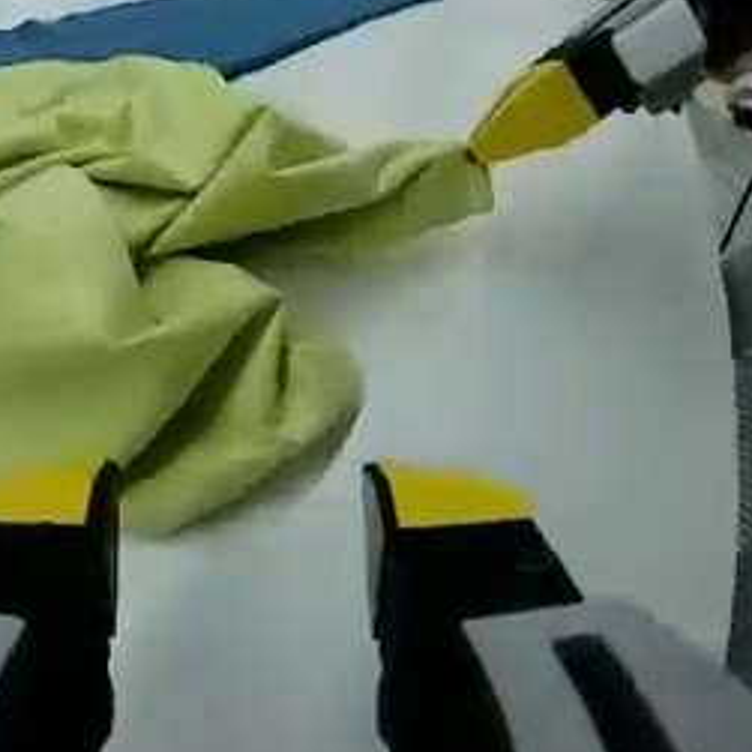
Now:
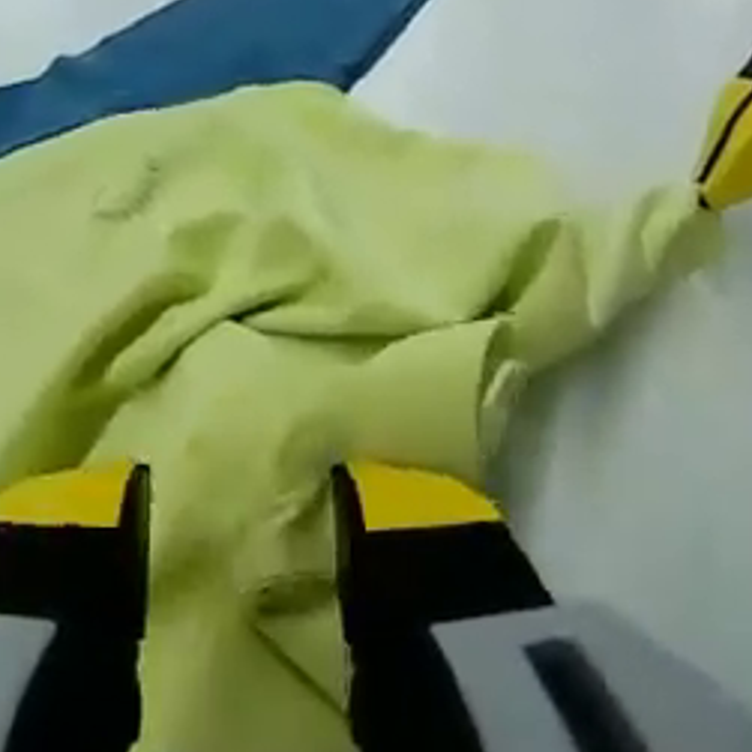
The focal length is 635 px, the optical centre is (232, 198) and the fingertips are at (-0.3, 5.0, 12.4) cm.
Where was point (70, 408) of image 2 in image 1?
out of view
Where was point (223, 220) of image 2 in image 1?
[95, 120]
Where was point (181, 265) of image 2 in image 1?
[54, 137]
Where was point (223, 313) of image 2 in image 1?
[67, 162]
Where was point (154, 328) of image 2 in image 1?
[19, 167]
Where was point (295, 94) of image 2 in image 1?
[187, 69]
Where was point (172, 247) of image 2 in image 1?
[52, 127]
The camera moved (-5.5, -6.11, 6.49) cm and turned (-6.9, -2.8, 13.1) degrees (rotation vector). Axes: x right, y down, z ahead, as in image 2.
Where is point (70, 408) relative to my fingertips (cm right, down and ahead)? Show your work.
In image 1: out of view, so can't triangulate
Depth by eye: about 17.1 cm
Right of the camera: about -4.7 cm
Down from the camera: about 6.0 cm
Offset = (right, down, depth) - fingertips = (-4.7, 6.0, 17.1) - (-0.3, 5.0, 12.4) = (-4.4, 1.0, 4.7) cm
Between the fingers? no
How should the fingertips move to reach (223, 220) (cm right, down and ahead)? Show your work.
In image 1: (95, 120)
Lens distortion: small
Without the rotation = (95, 120) rotated by (6.9, 2.8, -13.1) degrees = (102, 73)
Disparity in y = 73 - 220 = -147 px
Pixels from centre = 73 - 198 = -125 px
Depth = (focal length * move down - pixels from centre * move ahead) / disparity = (635 * (-6.11) - (-125) * 6.49) / (-147) = (-3879.85 - (-811.25)) / (-147) = -3068.6 / (-147) = 20.9 cm
Right of the camera = (x - centre x) * depth / focal length = (223 - 232) * 20.9 / 635 = -0.3 cm
Down from the camera = (y - centre y) * depth / focal length = (220 - 198) * 20.9 / 635 = 0.7 cm
Offset = (right, down, depth) - fingertips = (-0.3, 0.7, 20.9) - (-0.3, 5.0, 12.4) = (0.0, -4.3, 8.5) cm
Between the fingers? no
